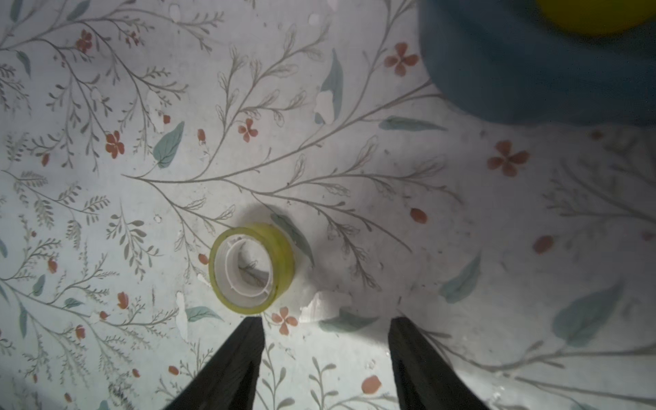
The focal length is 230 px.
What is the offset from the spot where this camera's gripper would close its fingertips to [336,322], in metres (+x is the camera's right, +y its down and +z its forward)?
(0.006, 0.011, 0.030)

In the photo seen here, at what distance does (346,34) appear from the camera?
118mm

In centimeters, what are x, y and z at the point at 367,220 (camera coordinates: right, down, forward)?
(2.2, 0.9, 11.8)

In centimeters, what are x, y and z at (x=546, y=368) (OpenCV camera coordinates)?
(9.6, 6.7, 9.9)

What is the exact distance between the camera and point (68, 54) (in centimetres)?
17.7

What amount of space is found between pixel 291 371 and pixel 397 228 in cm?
10.0

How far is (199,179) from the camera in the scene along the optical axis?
0.485ft

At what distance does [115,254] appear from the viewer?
170mm

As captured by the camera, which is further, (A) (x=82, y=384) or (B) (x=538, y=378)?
(A) (x=82, y=384)

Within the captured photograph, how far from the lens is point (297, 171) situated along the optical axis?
129mm

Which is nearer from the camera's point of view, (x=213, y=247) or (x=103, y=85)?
(x=213, y=247)

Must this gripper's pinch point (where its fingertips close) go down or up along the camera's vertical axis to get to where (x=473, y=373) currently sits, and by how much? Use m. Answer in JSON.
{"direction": "down", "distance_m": 0.024}

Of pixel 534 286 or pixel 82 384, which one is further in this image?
pixel 82 384

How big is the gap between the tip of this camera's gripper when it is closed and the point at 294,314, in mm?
42

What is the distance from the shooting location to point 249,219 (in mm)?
138

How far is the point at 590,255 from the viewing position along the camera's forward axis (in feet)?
0.308

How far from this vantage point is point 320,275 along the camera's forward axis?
0.127m

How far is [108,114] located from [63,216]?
0.293 feet

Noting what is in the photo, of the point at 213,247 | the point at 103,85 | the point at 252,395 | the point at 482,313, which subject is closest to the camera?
the point at 252,395

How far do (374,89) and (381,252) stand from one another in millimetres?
76

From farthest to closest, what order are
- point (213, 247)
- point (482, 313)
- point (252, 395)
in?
point (213, 247) > point (482, 313) > point (252, 395)

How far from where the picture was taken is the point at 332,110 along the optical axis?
0.122 metres

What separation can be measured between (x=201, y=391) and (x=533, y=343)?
5.14 inches

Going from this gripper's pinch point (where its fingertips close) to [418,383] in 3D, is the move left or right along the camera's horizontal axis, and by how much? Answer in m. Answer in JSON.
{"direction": "right", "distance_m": 0.029}

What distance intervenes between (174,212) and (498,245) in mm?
186

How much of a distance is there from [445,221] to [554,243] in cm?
4.3

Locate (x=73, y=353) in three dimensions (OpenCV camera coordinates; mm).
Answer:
(-204, 116, 186)
